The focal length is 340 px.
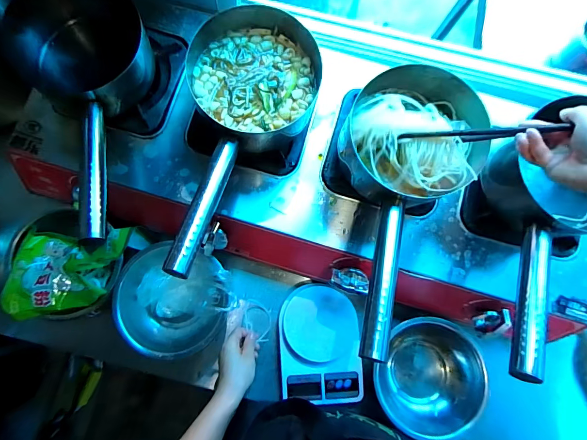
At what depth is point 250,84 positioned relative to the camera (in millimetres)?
477

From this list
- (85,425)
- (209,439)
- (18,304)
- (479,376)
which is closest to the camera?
(209,439)

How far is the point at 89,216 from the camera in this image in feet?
1.222

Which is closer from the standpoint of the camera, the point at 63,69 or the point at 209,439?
the point at 209,439

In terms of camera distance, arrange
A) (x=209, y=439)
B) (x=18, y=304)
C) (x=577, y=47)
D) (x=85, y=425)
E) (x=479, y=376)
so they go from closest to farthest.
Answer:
(x=209, y=439)
(x=18, y=304)
(x=479, y=376)
(x=577, y=47)
(x=85, y=425)

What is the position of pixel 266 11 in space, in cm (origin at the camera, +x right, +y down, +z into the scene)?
(-3.9, -28.8, 46.3)

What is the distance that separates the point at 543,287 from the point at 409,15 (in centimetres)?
157.9

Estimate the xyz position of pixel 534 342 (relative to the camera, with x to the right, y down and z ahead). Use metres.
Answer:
(0.265, 0.136, 0.398)

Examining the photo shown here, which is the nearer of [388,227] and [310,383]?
[388,227]

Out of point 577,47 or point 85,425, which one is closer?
point 577,47

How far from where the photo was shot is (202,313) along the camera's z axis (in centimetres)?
56.3

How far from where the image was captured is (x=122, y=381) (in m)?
1.203

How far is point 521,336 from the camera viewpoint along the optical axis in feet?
1.332

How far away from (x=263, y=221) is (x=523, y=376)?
1.195ft

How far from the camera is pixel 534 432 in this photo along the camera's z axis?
0.640 m

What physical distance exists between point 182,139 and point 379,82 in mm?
305

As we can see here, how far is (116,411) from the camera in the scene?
3.901 ft

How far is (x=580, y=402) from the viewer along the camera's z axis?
0.663 metres

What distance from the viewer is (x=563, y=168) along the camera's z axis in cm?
38.3

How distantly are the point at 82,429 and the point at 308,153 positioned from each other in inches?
51.09

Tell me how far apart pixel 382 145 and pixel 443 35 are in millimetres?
1053

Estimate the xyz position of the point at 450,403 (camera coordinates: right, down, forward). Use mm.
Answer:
(261, 309, 591)

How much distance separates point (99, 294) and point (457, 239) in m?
0.571
